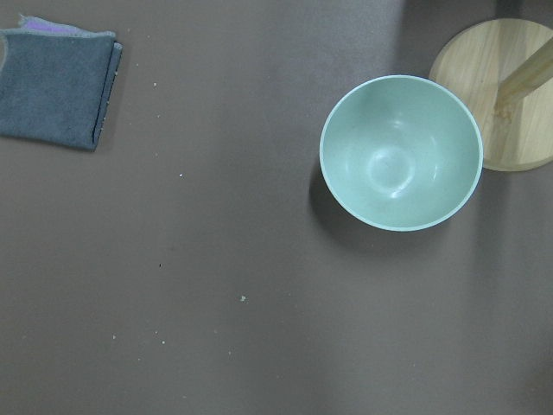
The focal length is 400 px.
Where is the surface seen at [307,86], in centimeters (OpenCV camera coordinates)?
(3.0, -12.2, 40.6)

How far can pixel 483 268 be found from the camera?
1.219 ft

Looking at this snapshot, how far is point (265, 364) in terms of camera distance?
1.237 ft

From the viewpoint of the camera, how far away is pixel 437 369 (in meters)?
0.364

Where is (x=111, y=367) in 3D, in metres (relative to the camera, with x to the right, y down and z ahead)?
(-0.161, 0.157, 0.388)

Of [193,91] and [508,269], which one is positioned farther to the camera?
[193,91]

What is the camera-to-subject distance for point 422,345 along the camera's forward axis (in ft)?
1.207

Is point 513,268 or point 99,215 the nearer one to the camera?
point 513,268

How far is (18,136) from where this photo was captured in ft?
1.370

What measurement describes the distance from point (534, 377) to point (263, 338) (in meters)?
0.246

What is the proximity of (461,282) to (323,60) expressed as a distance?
25.4 centimetres

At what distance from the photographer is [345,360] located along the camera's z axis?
0.372 meters

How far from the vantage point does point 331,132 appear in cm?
34.9

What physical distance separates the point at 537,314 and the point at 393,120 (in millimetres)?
220

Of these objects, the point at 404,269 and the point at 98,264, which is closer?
the point at 404,269

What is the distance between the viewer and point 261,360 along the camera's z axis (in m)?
0.378

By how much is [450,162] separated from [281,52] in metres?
0.201

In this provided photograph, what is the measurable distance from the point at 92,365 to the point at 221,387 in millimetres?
130

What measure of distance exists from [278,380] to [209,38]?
0.351m

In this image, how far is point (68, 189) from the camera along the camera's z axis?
0.414m

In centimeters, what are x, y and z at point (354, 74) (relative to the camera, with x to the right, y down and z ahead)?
(7.8, -13.3, 40.4)
